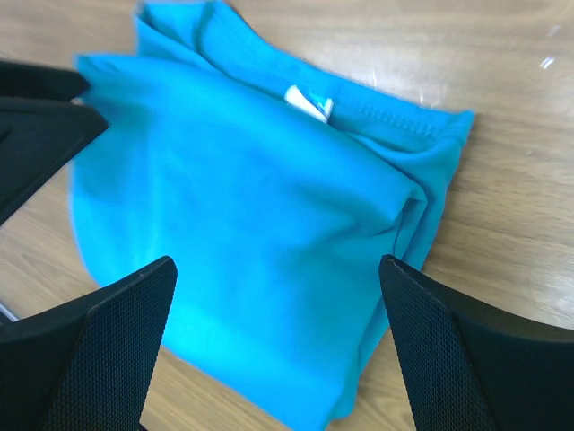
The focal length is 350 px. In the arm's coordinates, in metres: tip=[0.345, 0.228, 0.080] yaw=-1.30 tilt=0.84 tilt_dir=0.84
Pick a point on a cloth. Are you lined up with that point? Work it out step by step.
Cloth: at (275, 206)
Going straight down, the gripper lands at: (310, 246)
Error right in the image ~ -0.021 m
Error up in the image ~ 0.019 m
Image right, in the arm's axes = (cos(yaw), sin(yaw)) = (cos(-1.30), sin(-1.30)) = (0.267, -0.964)
Image up, in the arm's axes = (-sin(yaw), cos(yaw)) = (0.964, 0.267)
Move = error right * image right + error up * image up = -0.021 * (0.267, -0.964) + 0.019 * (0.964, 0.267) = (0.013, 0.025) m
Goal = tip + move = (0.345, 0.228) + (0.013, 0.025) = (0.358, 0.253) m
Length of the move = sqrt(0.013**2 + 0.025**2) = 0.028 m
Lined up (within 0.02 m)? 0.028 >= 0.02, so no
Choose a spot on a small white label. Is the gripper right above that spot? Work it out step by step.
Small white label: at (317, 107)
Going straight down, the gripper lands at: (310, 246)
Error right in the image ~ -0.004 m
Error up in the image ~ 0.069 m
Image right, in the arm's axes = (cos(yaw), sin(yaw)) = (cos(-1.30), sin(-1.30)) = (0.267, -0.964)
Image up, in the arm's axes = (-sin(yaw), cos(yaw)) = (0.964, 0.267)
Move = error right * image right + error up * image up = -0.004 * (0.267, -0.964) + 0.069 * (0.964, 0.267) = (0.065, 0.022) m
Goal = tip + move = (0.345, 0.228) + (0.065, 0.022) = (0.410, 0.250) m
Length of the move = sqrt(0.065**2 + 0.022**2) = 0.069 m
Lined up (within 0.02 m)? 0.069 >= 0.02, so no
